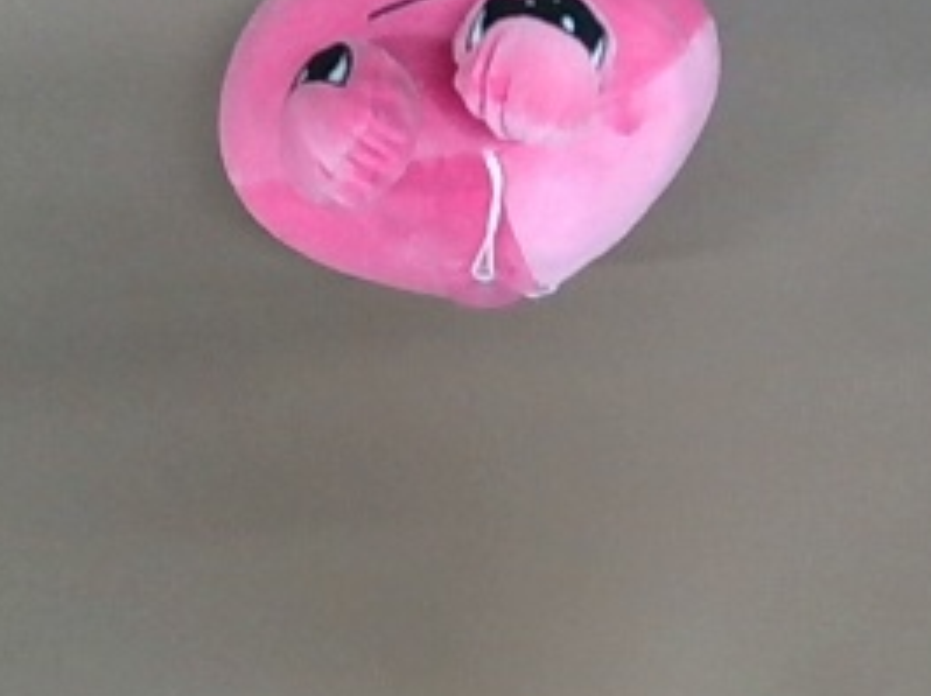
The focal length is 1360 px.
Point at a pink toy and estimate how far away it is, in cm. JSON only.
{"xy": [470, 92], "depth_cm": 40.6}
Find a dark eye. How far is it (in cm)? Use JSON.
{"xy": [330, 68], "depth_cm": 41.0}
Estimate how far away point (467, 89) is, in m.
0.406
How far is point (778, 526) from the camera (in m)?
0.654
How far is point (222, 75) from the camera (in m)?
0.590
